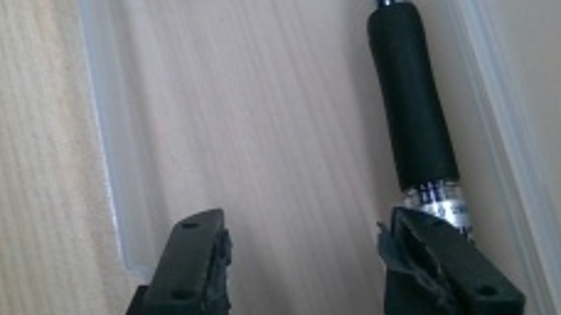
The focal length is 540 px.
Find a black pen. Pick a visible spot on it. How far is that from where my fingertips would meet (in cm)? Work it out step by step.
Where the fingertips would meet: at (304, 245), depth ≈ 11.2 cm
Black pen: at (421, 141), depth ≈ 10.5 cm
Forward = object depth - fingertip depth = 10.5 - 11.2 = -0.7 cm
Right of the fingertips ≈ 2.2 cm
Down from the fingertips ≈ -2.1 cm
Distance = √(forward² + right² + down²) = √((-0.7)² + 2.2² + (-2.1)²) = 3.1 cm
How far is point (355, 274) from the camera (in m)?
0.112
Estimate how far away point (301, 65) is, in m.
0.120
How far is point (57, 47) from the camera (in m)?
0.122
